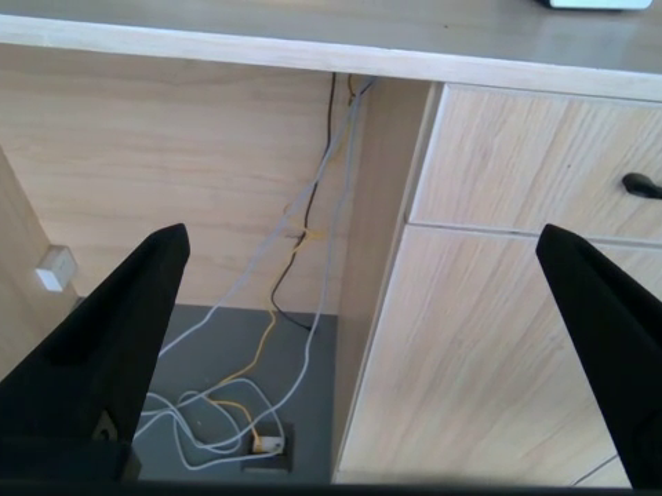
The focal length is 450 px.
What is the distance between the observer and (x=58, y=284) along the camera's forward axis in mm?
1156

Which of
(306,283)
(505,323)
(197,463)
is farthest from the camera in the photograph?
(306,283)

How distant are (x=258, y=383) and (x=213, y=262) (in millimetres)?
330

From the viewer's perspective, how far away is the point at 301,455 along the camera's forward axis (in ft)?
3.544

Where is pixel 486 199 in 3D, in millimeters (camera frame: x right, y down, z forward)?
(115, -35, 345)

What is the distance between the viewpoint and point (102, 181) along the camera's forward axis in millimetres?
1034

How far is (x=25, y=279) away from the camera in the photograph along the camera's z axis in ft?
3.563

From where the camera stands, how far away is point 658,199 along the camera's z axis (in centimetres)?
33.7

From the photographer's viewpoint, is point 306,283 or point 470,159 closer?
point 470,159

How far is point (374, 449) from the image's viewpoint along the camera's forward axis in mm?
759

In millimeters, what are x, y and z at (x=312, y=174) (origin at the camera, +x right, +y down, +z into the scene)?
(-36, -151, 976)

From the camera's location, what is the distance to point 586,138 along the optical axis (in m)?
0.304

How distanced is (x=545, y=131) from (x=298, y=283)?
3.192ft

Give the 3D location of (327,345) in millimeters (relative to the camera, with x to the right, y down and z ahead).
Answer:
(-6, 265, 1252)

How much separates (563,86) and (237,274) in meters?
1.038

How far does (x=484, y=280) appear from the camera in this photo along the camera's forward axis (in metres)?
0.414

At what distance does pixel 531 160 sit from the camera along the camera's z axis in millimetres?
317

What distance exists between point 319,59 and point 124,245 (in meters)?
1.046

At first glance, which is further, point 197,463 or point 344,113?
point 197,463

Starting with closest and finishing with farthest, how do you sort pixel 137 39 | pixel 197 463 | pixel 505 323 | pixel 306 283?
pixel 137 39 → pixel 505 323 → pixel 197 463 → pixel 306 283

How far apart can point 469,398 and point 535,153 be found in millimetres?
383

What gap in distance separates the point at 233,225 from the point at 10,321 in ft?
1.772

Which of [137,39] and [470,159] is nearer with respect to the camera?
[137,39]
